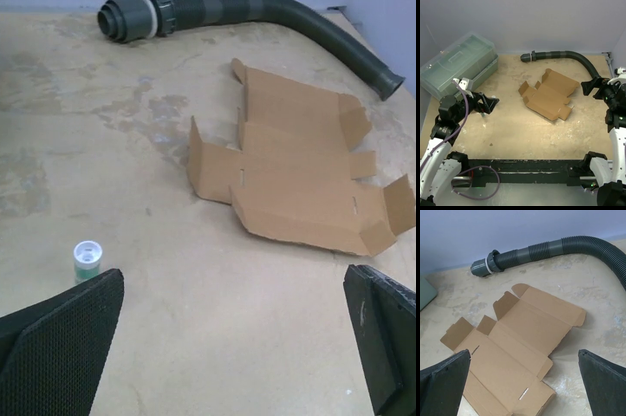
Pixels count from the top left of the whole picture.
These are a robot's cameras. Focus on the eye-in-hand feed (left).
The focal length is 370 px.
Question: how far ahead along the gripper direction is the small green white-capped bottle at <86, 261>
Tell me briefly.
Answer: 3 inches.

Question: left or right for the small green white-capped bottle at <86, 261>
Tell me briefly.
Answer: Going by the photo, left.

